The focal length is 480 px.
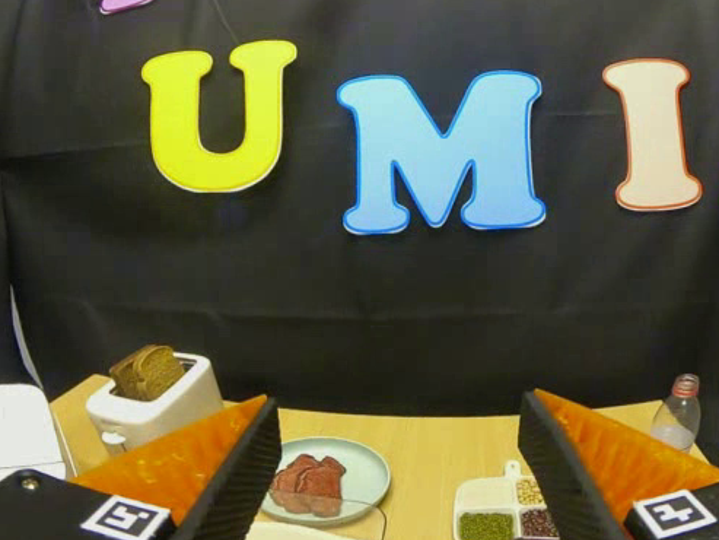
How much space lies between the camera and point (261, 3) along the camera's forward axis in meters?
0.738

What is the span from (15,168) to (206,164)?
0.499 meters

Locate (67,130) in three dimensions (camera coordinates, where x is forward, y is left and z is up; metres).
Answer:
(0.815, 0.627, 0.304)

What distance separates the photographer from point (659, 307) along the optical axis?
72.7 cm

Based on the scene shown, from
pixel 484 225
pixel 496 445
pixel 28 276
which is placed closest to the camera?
pixel 496 445

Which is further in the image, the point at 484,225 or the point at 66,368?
the point at 66,368

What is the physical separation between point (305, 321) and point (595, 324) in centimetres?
52.3

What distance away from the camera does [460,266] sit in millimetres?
788

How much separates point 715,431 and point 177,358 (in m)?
0.986

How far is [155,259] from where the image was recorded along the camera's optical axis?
2.859 feet

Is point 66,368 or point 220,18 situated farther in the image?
point 66,368

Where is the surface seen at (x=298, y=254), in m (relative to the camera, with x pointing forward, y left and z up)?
(0.832, 0.109, 0.029)

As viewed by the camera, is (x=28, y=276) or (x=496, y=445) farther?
(x=28, y=276)

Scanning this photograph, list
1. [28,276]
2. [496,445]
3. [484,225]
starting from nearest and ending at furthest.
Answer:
[496,445] → [484,225] → [28,276]

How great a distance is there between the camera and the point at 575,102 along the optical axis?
69.8 cm

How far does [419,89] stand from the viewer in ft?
2.428

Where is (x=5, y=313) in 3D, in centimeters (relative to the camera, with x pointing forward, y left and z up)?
(84.8, 80.9, -14.7)

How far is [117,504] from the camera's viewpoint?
7.5 centimetres

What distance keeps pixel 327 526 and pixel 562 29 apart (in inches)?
37.87

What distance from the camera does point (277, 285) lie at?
33.48 inches

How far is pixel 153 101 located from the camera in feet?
2.608

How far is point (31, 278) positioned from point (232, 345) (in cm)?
51.0

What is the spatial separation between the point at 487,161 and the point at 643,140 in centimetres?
28.9
